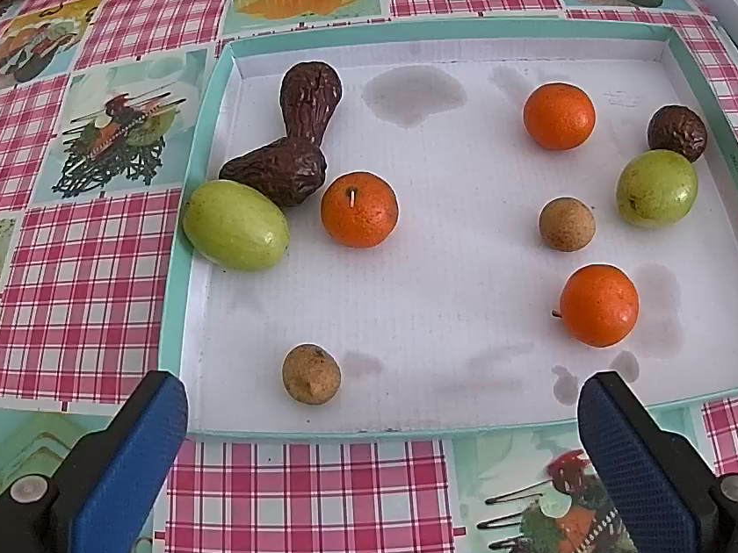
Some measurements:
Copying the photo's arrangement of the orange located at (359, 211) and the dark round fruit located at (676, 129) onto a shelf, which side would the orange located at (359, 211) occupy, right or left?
left

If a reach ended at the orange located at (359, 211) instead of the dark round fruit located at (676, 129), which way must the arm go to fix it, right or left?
right

